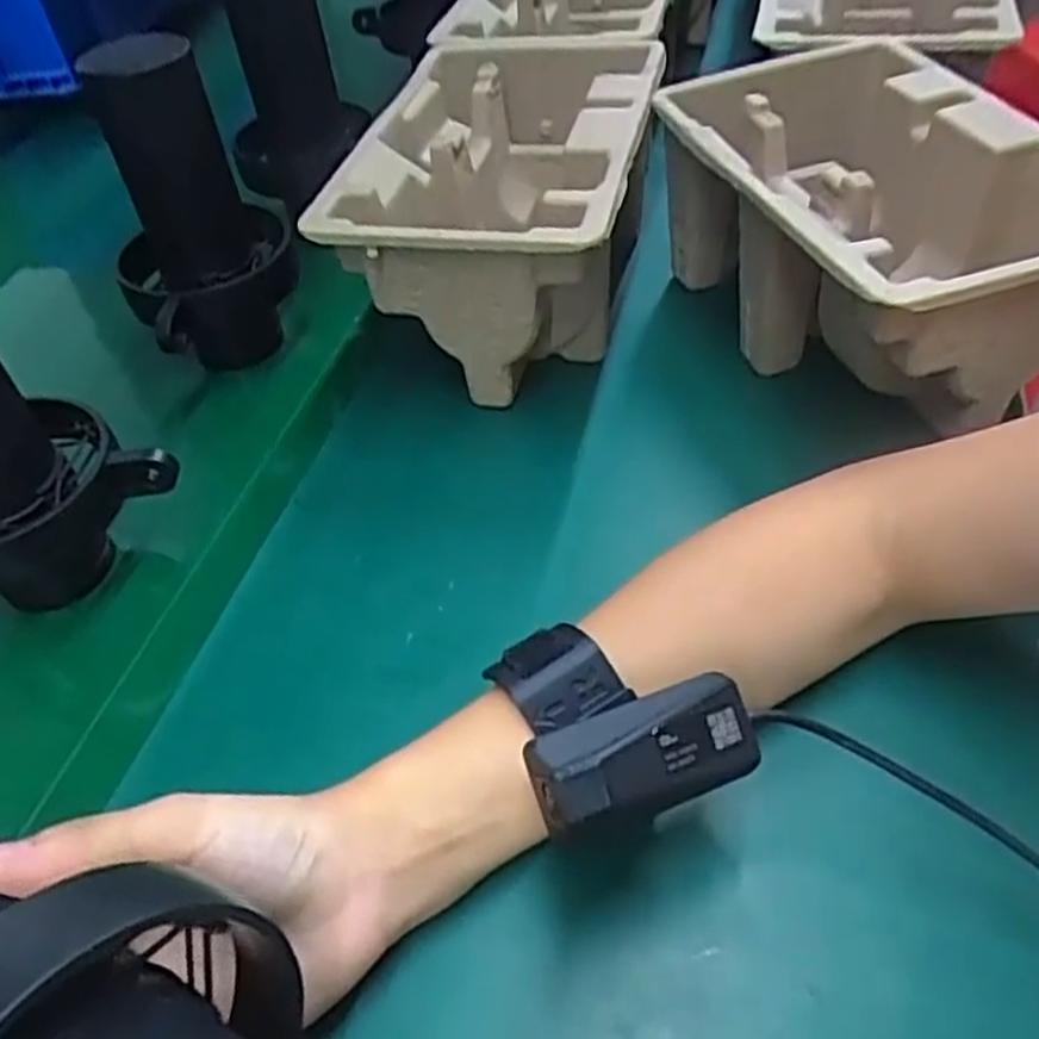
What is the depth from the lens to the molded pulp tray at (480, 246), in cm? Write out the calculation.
Edges: (480, 41), (480, 406)
True size across the view: about 20.7 cm
Apparent size = 406 - 41 = 365 px
Focal length: about 910 px
Depth = focal length * true size / apparent size = 910 * 20.7 / 365 = 51.6 cm
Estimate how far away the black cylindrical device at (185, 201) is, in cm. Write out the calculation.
Edges: (159, 31), (228, 370)
True size across the view: about 18.9 cm
Apparent size = sqrt((228 - 159)^2 + (370 - 31)^2) = 346 px
Depth = focal length * true size / apparent size = 910 * 18.9 / 346 = 49.7 cm
